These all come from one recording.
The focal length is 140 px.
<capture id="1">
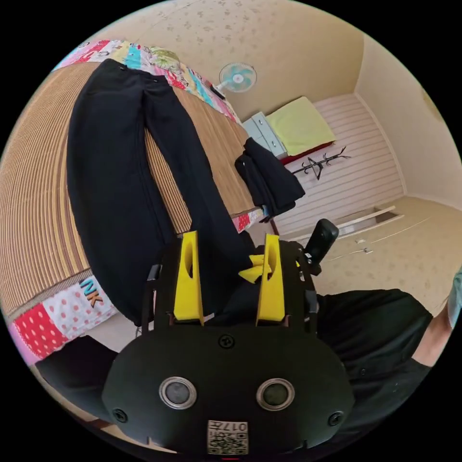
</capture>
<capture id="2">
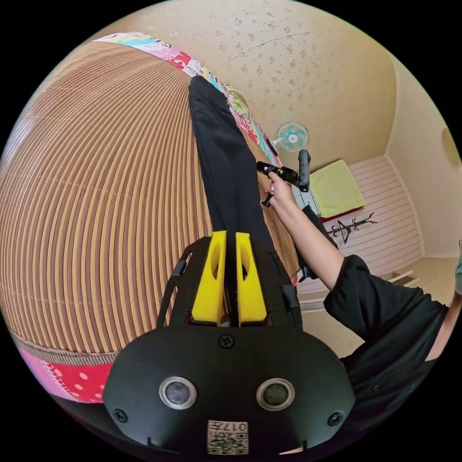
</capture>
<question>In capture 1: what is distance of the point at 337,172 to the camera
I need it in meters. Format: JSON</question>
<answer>{"value_m": 1.93}</answer>
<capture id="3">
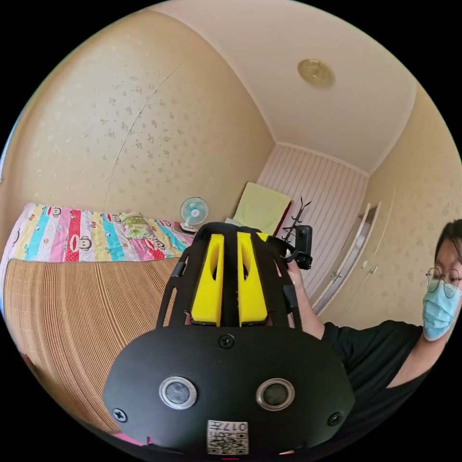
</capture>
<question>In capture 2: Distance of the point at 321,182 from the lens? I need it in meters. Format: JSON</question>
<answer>{"value_m": 2.25}</answer>
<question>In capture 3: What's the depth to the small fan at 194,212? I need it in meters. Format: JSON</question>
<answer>{"value_m": 1.88}</answer>
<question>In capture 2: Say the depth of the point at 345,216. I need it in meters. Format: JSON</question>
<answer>{"value_m": 2.19}</answer>
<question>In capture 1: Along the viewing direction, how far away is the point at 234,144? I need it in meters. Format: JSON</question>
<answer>{"value_m": 0.89}</answer>
